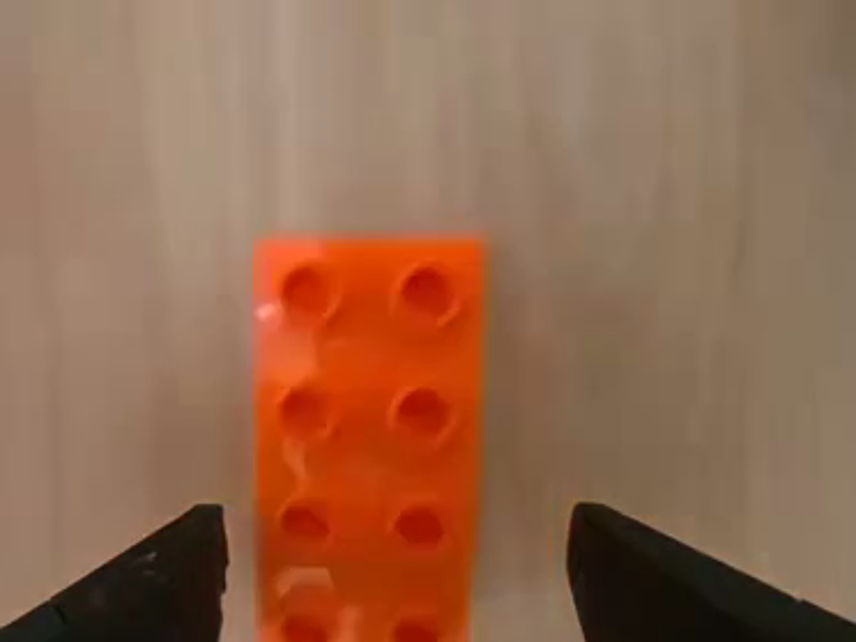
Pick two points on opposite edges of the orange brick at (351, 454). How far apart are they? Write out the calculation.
Actual size ≈ 3.1 cm
Edge pixels: (256, 454), (479, 454)
Size in the image = 479 - 256 = 223 px
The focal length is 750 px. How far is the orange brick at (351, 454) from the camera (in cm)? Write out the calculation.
Depth = focal length · actual size / size in the image = 750 · 3.1 / 223 = 10.4 cm
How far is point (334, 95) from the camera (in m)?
0.12
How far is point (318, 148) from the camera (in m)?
0.12
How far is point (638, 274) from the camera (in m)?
0.12
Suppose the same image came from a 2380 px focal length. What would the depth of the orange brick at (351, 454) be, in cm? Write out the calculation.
Depth = focal length · actual size / size in the image = 2380 · 3.1 / 223 = 33.1 cm
